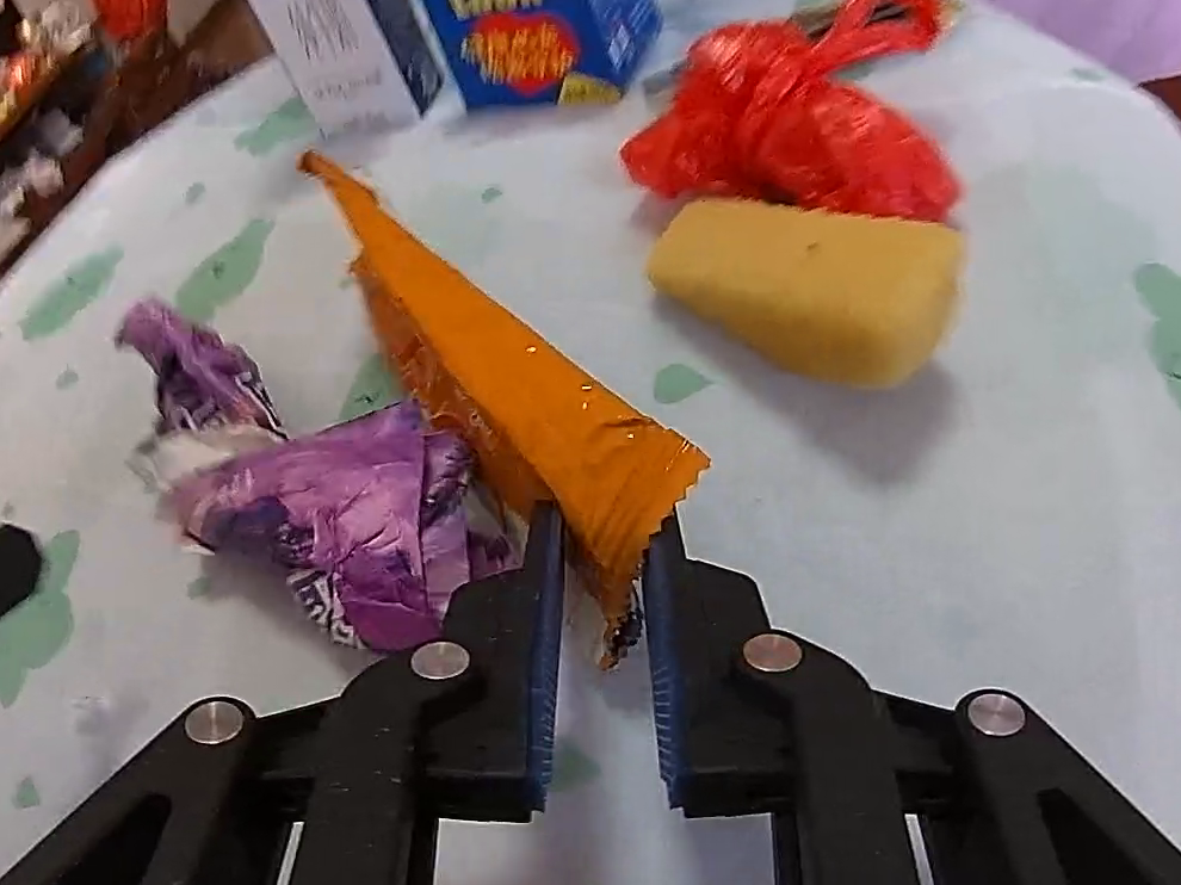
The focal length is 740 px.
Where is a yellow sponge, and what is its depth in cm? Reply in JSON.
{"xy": [842, 297], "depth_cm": 13.8}
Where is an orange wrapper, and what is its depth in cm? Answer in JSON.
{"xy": [544, 426], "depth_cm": 11.2}
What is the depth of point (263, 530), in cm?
14.5
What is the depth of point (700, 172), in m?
0.198
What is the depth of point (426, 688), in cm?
7.0
